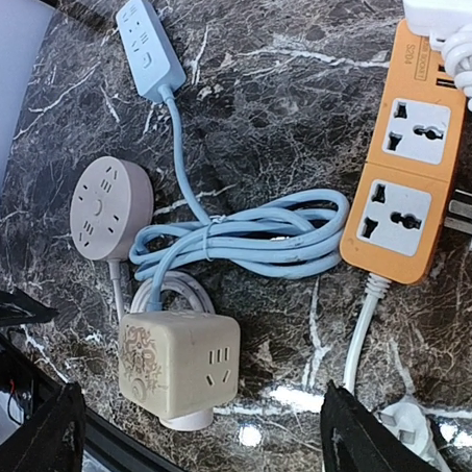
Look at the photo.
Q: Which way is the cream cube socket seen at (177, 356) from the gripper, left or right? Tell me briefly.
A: Left, as far as I can tell.
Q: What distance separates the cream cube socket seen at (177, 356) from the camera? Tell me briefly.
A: It's 17.9 centimeters away.
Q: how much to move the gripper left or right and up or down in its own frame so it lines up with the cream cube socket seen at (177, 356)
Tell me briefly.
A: Move 1.8 centimeters to the left and 5.1 centimeters down.
